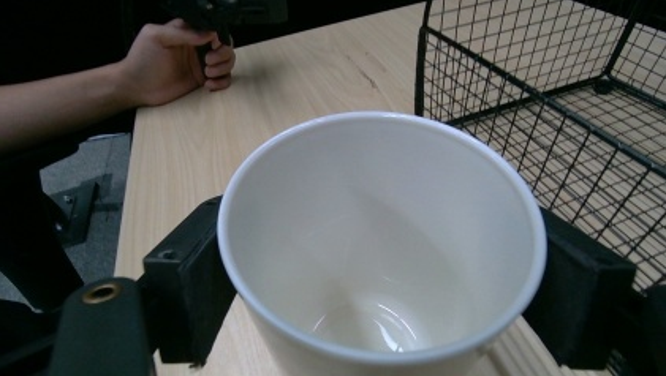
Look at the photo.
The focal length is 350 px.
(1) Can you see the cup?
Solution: yes
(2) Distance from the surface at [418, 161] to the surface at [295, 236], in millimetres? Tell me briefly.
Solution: It comes to 42 mm.
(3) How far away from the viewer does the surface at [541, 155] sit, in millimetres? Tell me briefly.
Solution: 277 mm.
